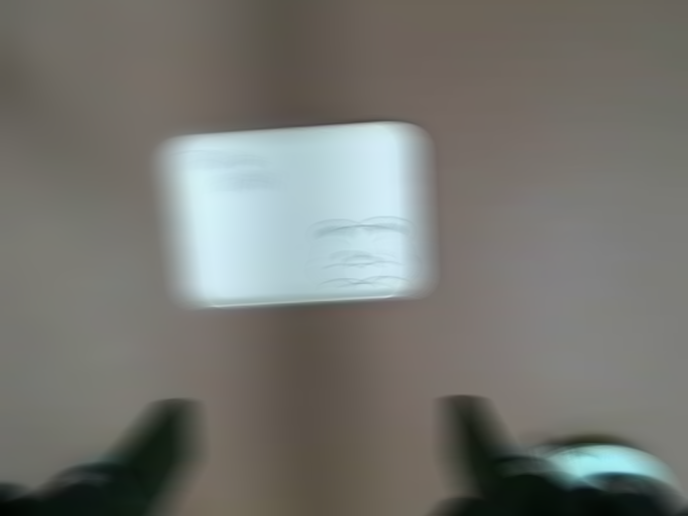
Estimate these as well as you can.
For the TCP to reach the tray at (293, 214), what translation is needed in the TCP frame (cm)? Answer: left by 6.3; up by 4.5; forward by 41.6
